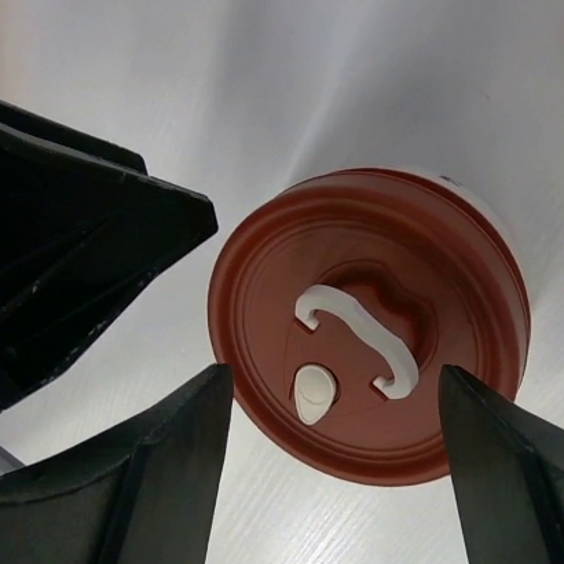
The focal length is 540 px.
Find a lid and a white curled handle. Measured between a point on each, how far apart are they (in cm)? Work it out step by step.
Lid: at (366, 281), depth ≈ 17.4 cm
White curled handle: at (326, 299), depth ≈ 16.4 cm
Difference across the image ≈ 1.4 cm
Depth difference = 17.4 - 16.4 = 1.0 cm
Total distance = √(difference across the image² + depth difference²) = √(1.4² + 1.0²) = 1.7 cm
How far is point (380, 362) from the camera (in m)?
0.18
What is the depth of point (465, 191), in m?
0.20
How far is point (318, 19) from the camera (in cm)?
22.0
